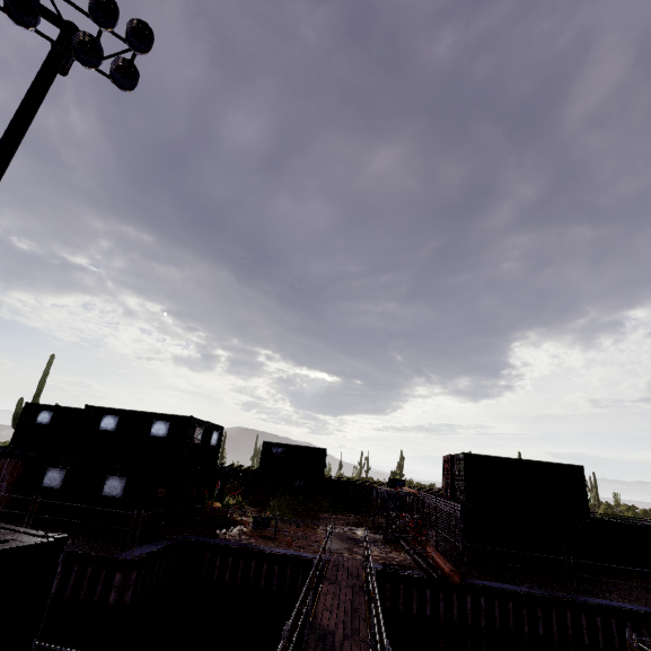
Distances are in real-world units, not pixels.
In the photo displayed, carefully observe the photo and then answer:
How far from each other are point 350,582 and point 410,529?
977 centimetres

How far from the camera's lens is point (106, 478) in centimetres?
1498

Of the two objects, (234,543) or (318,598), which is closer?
(318,598)

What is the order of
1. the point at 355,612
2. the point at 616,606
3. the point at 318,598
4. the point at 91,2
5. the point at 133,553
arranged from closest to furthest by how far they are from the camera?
the point at 91,2 → the point at 355,612 → the point at 318,598 → the point at 133,553 → the point at 616,606

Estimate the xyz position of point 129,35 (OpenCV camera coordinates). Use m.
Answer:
(-3.96, -5.83, 7.18)

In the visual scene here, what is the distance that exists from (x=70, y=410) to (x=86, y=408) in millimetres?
3852

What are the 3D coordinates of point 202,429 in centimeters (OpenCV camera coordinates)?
(-680, 572, 1961)

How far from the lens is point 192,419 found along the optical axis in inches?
715

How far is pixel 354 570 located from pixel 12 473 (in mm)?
15186

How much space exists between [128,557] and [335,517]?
19.3 metres

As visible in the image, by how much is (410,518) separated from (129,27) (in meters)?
24.1

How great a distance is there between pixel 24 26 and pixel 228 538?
18.2 m

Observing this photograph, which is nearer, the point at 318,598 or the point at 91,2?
the point at 91,2

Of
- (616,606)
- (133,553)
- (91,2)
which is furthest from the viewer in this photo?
(616,606)

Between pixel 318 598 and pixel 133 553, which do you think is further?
pixel 133 553

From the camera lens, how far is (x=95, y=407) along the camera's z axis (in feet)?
61.4

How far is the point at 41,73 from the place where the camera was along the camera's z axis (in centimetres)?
668

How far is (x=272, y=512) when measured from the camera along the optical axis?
86.2ft

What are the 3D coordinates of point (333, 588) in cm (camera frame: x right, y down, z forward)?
(23, 843, 1152)

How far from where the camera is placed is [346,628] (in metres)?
8.68

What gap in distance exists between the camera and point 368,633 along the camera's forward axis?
348 inches

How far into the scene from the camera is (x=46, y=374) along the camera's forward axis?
29516 mm

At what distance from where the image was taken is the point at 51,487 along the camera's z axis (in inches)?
590
